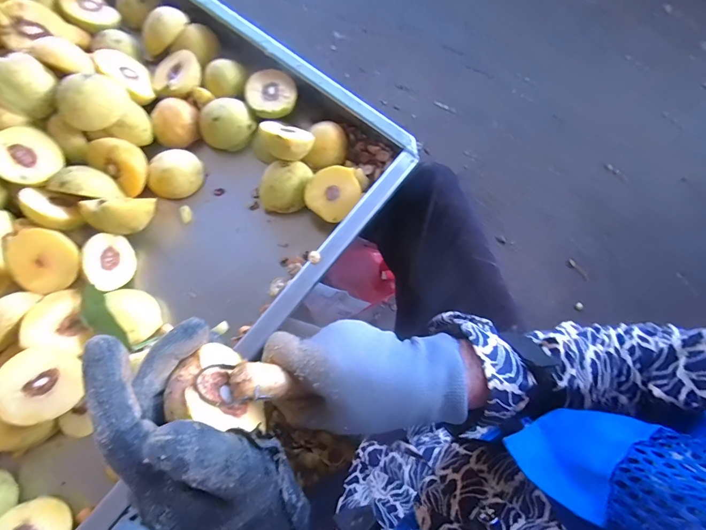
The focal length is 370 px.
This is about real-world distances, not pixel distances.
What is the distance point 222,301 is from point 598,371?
378mm

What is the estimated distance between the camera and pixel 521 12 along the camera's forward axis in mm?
1066

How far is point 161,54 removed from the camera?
20.54 inches

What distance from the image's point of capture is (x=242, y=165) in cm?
49.1

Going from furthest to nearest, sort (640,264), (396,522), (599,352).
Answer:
(640,264)
(396,522)
(599,352)

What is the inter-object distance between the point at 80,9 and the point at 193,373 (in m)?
0.57

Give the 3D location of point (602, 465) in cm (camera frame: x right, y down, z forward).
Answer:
(13.0, 10.4, 19.2)

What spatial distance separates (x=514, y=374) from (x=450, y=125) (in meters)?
0.82

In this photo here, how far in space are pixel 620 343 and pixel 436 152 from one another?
2.467 feet

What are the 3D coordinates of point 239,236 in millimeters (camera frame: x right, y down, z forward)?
(-142, -35, 462)

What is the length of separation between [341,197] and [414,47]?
2.545ft

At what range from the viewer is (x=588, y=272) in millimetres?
856

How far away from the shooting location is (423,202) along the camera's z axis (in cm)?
45.6

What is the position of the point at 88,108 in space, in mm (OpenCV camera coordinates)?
(-292, -172, 408)

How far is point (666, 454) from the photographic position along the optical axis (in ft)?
0.61

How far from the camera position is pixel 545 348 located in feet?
0.91

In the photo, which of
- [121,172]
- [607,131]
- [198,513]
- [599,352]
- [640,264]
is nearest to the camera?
[198,513]

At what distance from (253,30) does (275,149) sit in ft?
0.61

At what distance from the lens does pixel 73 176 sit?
1.328ft

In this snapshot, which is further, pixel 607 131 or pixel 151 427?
pixel 607 131

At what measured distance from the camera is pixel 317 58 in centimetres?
101.6

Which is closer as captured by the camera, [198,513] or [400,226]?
[198,513]

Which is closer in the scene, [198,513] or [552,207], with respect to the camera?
[198,513]
